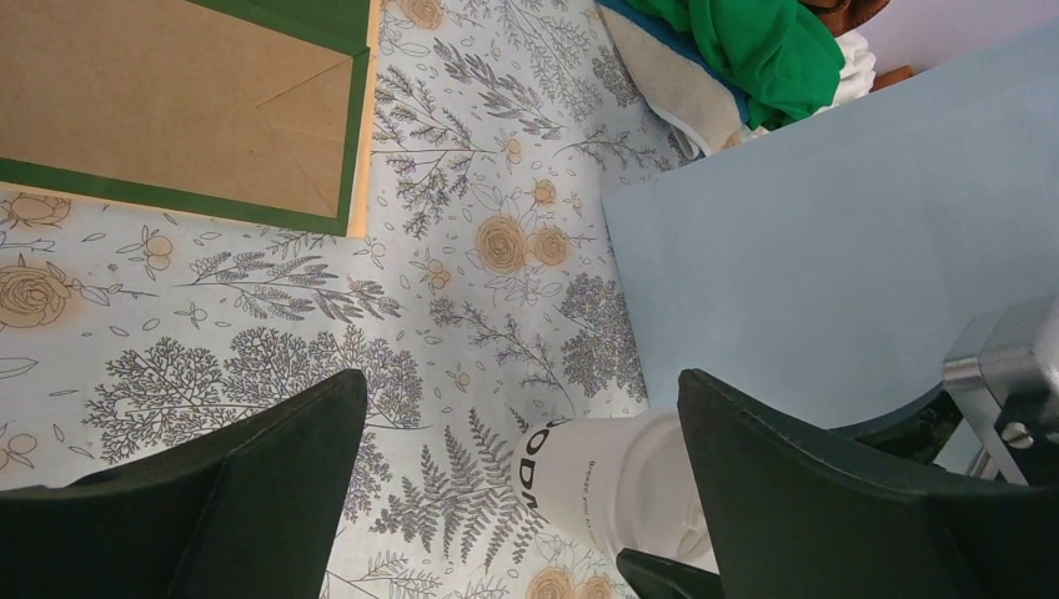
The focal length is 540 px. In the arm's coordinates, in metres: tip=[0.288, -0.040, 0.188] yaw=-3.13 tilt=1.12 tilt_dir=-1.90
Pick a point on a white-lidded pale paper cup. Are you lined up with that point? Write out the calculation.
White-lidded pale paper cup: at (601, 468)
Where the gripper would land if lowered vertically: (344, 376)
Error right in the image ~ 0.102 m
Error up in the image ~ -0.046 m
Image right, in the arm's axes = (cos(yaw), sin(yaw)) = (cos(-3.13), sin(-3.13)) = (-1.000, -0.012)
Image up, in the arm's axes = (-sin(yaw), cos(yaw)) = (0.012, -1.000)
Move = error right * image right + error up * image up = 0.102 * (-1.000, -0.012) + (-0.046) * (0.012, -1.000) = (-0.103, 0.045) m
New position = tip + move = (0.288, -0.040) + (-0.103, 0.045) = (0.185, 0.005) m
Length of the move = sqrt((-0.103)**2 + 0.045**2) = 0.112 m
Lined up (within 0.02 m)? 0.112 >= 0.02, so no
